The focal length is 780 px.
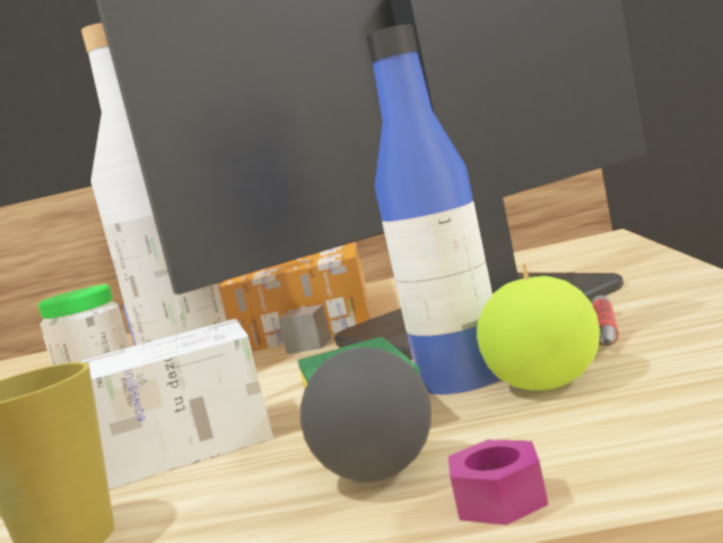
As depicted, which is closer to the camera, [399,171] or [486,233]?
[399,171]

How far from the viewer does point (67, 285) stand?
1130mm

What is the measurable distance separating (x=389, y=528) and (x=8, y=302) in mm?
956

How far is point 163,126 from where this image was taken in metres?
0.533

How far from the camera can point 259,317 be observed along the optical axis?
0.747 m

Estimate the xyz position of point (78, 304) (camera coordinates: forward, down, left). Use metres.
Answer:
(0.682, 0.029, 0.246)

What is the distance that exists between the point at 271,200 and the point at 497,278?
0.209 metres

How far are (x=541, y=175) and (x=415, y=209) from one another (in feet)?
0.935

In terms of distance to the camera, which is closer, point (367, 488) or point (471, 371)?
point (367, 488)

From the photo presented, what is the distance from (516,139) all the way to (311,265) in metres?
0.223

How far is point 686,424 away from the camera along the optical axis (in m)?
0.379

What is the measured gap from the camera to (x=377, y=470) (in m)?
0.373

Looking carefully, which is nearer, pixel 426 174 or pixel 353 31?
pixel 426 174

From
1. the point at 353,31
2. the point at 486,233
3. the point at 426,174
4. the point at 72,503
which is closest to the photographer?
the point at 72,503

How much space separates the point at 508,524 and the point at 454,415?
139 mm

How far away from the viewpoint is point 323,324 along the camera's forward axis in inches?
28.30

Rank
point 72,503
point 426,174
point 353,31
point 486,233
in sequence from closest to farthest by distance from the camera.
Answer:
point 72,503, point 426,174, point 353,31, point 486,233

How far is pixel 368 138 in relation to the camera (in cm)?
62.4

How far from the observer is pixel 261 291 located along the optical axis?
0.743 meters

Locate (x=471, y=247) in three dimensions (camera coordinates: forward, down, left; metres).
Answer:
(0.492, -0.015, -0.069)

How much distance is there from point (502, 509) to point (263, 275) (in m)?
0.465

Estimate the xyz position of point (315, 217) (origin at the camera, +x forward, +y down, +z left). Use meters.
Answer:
(0.598, -0.041, 0.035)

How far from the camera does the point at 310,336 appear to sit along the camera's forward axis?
70.0 centimetres
